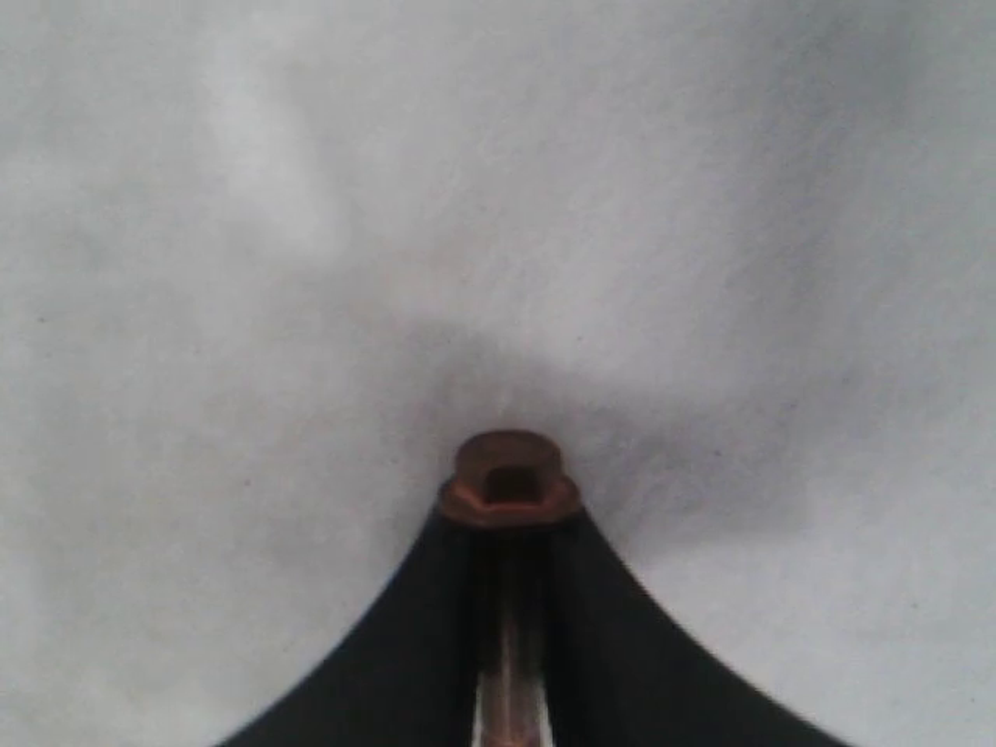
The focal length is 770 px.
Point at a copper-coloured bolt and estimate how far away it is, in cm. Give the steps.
Location: (509, 483)
Endpoints: (445, 484), (563, 473)
Apparent span = √((563 − 445)² + (484 − 473)²) = 119 px
Actual span ≈ 1.8 cm
Depth = focal length × actual span / apparent span = 770 × 1.8 / 119 = 11.6 cm
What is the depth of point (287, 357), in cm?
11.7
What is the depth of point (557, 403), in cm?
12.1
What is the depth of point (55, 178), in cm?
11.0
